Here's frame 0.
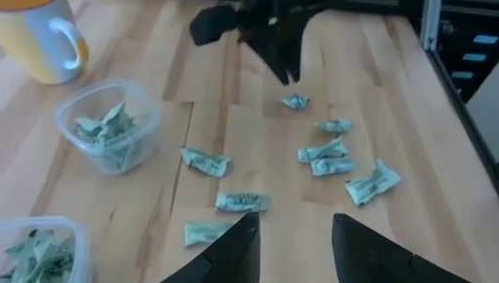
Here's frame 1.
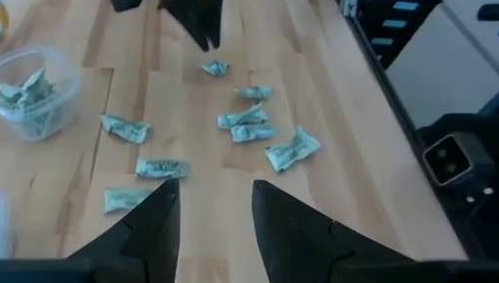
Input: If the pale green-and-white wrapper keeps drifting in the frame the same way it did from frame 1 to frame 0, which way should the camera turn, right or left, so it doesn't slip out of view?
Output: right
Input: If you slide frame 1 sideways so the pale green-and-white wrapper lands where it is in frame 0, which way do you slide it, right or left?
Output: right
